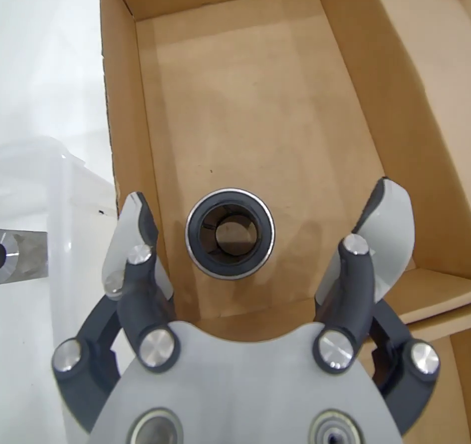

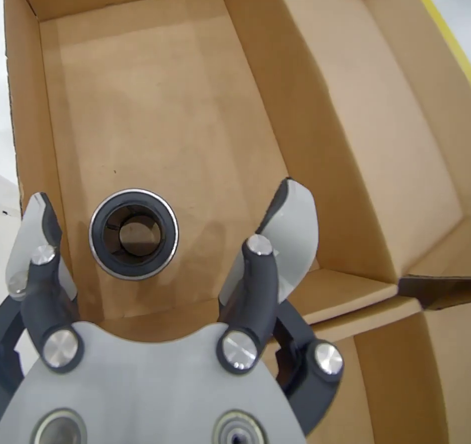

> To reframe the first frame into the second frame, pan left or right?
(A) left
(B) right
B
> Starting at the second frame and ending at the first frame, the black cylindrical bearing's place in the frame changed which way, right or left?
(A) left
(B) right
B
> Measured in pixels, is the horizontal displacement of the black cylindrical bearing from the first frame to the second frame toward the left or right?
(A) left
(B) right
A
